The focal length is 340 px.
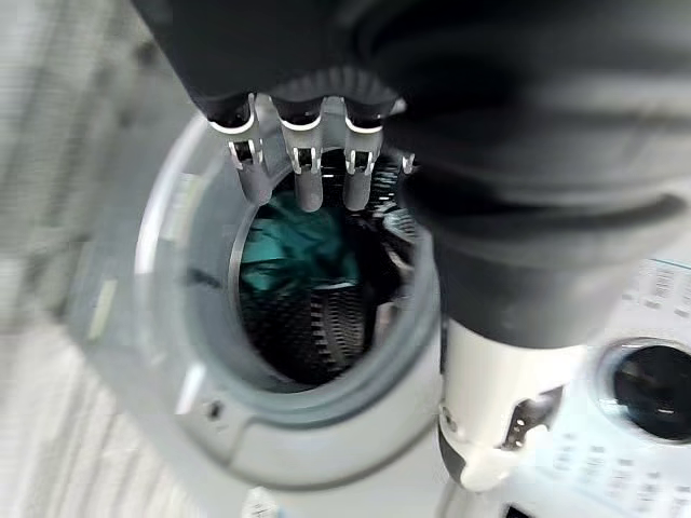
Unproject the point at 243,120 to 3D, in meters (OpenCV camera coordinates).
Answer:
(-0.042, -0.060, 0.128)

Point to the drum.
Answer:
(323, 314)

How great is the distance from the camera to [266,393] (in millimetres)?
338

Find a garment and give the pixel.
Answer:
[294, 247]

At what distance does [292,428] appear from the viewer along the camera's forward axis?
31.3 cm

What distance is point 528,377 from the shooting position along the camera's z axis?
72mm

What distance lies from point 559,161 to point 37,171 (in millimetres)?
674

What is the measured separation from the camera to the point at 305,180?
7.11 inches

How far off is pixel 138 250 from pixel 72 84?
27.7cm

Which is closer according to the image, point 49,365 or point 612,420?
point 612,420

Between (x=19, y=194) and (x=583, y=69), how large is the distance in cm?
67.8

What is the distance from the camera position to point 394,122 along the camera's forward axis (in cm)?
6.4

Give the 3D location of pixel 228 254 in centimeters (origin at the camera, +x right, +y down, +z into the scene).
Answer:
(-17.2, -3.3, 46.5)

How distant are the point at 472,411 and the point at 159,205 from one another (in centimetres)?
49.1

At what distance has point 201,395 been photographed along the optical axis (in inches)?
14.93

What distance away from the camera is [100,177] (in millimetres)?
556

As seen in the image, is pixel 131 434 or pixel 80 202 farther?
pixel 131 434

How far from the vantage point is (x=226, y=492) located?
0.337 metres

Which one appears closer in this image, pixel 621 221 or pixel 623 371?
pixel 621 221
